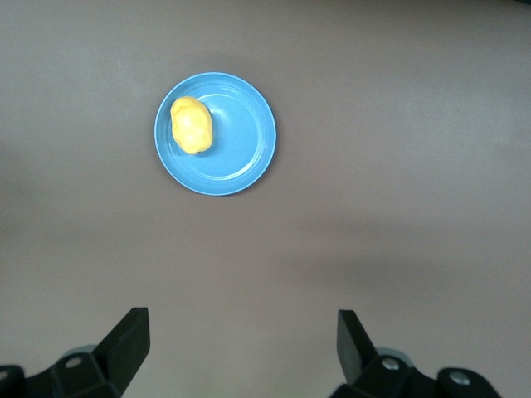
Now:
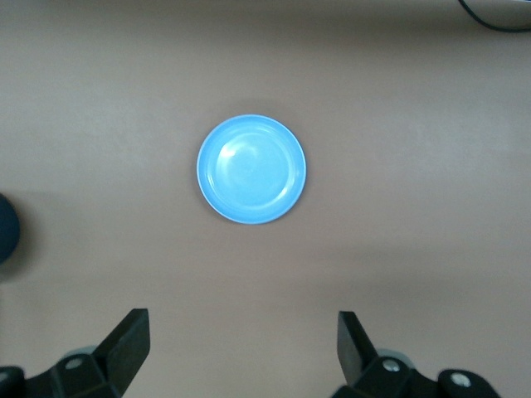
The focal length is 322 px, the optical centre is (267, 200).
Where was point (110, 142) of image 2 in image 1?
[60, 88]
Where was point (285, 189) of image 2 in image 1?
[253, 160]
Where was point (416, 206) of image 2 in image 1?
[394, 194]
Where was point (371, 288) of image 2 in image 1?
[335, 275]
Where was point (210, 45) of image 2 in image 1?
out of view
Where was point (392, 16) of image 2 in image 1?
out of view
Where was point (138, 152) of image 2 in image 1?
[92, 103]
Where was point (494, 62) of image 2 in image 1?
[506, 39]
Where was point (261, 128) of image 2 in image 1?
[231, 89]
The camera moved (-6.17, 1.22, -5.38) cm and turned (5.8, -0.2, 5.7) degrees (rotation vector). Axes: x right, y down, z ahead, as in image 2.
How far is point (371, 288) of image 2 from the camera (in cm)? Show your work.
In image 1: (335, 275)
Lens distortion: small
Without the rotation = (335, 275) rotated by (-5.8, 0.2, -5.7) degrees = (347, 303)
Disparity in x = 347 − 371 = -24 px
Pixels from centre = 347 − 267 = 80 px
Depth = (focal length × move right − pixels from centre × move ahead) / disparity = (322 × (-6.17) − 80 × (-5.38)) / (-24) = (-1986.74 − (-430.4)) / (-24) = -1556.34 / (-24) = 64.8 cm
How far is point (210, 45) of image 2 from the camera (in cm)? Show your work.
In image 1: out of view, so can't triangulate
Depth by eye ≈ 58.9 cm
